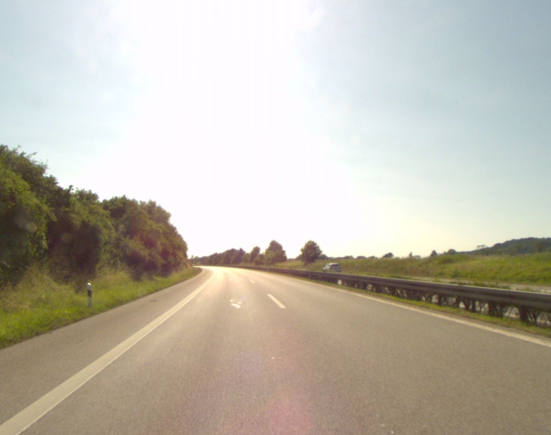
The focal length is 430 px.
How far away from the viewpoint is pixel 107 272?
29280mm

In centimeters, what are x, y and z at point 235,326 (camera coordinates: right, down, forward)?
(-112, 289, 1107)

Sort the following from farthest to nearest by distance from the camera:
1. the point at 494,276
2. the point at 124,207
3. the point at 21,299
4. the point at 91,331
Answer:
the point at 124,207
the point at 494,276
the point at 21,299
the point at 91,331

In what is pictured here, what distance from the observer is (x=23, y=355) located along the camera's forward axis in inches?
302

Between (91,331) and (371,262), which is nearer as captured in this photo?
(91,331)

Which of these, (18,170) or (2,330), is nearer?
(2,330)

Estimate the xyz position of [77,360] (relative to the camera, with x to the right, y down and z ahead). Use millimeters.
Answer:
(-3587, 2559, 7184)

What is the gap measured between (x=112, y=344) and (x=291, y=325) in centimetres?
451

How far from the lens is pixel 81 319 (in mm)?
12045

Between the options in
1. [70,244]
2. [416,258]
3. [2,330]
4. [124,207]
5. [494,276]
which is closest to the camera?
[2,330]

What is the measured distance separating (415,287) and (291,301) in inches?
196

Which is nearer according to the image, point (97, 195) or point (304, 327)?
point (304, 327)

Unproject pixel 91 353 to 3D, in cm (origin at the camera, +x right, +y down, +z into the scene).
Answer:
(-357, 261, 776)

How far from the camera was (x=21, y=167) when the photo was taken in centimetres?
2245

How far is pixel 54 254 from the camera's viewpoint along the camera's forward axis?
23.3 metres

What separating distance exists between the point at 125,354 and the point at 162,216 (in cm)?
5989

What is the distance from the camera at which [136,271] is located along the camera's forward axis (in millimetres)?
38560

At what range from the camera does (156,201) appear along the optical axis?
7102cm

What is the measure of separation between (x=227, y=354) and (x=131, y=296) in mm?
12664

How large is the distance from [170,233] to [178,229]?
7.84m

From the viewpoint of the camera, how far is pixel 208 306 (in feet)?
52.1

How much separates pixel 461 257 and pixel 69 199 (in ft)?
151

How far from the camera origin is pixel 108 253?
32913 millimetres
